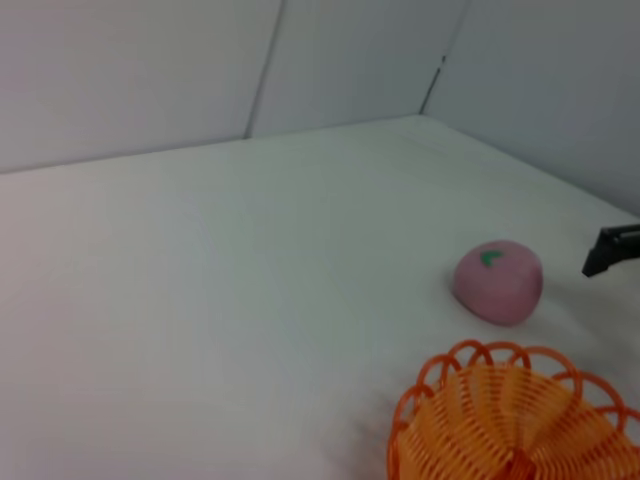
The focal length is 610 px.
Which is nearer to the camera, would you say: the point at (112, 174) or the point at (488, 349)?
the point at (488, 349)
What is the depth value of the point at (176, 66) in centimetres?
roughly 48.0 centimetres
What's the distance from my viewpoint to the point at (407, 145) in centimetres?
roughly 74.3 centimetres
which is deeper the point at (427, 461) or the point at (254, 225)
the point at (254, 225)
